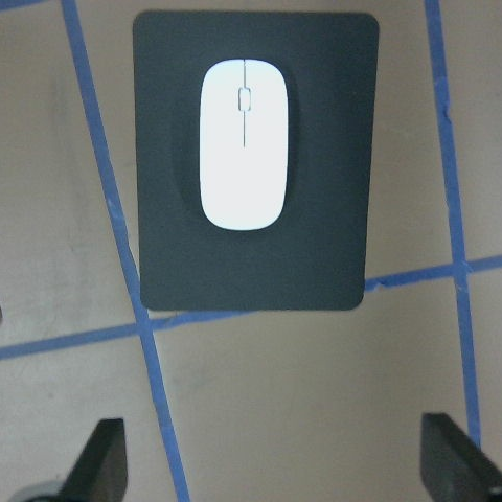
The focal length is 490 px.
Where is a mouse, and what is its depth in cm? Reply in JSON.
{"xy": [245, 94], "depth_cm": 31.4}
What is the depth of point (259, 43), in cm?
32.3
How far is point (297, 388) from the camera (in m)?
0.372
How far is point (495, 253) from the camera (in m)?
0.356
